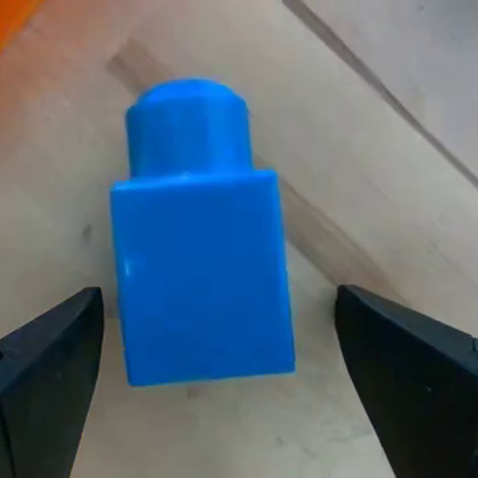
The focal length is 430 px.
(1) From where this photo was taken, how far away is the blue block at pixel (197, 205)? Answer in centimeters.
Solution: 8.0 cm
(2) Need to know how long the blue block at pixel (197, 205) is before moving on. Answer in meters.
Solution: 0.058 m
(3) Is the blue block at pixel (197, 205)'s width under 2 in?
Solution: Yes
